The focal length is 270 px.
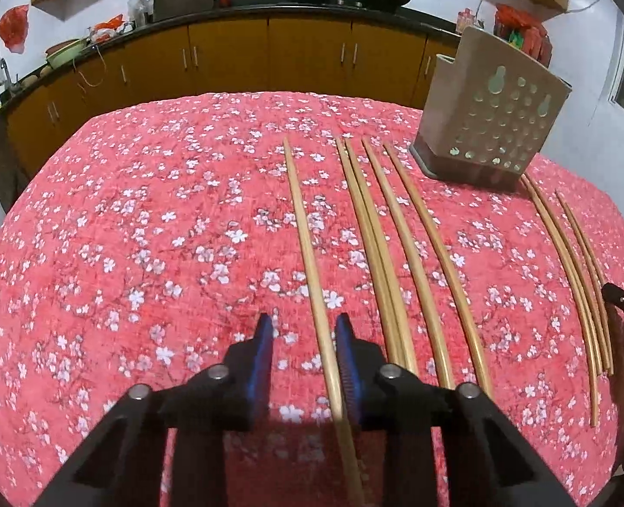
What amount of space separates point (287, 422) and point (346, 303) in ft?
0.224

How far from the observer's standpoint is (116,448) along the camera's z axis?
3.9 cm

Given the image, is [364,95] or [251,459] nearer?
[251,459]

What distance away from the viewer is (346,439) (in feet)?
0.317

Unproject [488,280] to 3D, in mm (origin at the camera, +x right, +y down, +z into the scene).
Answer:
(122, 18, 155)

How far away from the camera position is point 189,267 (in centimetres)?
14.4

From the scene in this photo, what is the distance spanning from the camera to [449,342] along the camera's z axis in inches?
5.07

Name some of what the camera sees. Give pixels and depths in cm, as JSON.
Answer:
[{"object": "red floral tablecloth", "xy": [154, 234], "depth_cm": 15.7}, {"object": "beige perforated utensil holder", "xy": [492, 117], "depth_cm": 16.3}]

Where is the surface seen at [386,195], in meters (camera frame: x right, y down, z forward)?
(0.056, -0.044, 0.193)

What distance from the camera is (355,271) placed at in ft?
0.499

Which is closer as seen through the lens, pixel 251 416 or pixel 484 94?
pixel 251 416

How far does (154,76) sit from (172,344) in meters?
1.479

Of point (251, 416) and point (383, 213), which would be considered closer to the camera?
point (251, 416)

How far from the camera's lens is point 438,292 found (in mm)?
148

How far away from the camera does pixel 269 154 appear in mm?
219

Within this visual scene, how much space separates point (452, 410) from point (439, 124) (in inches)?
8.26

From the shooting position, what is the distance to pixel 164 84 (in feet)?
3.342

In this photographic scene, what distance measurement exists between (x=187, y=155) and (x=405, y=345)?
22.9 cm
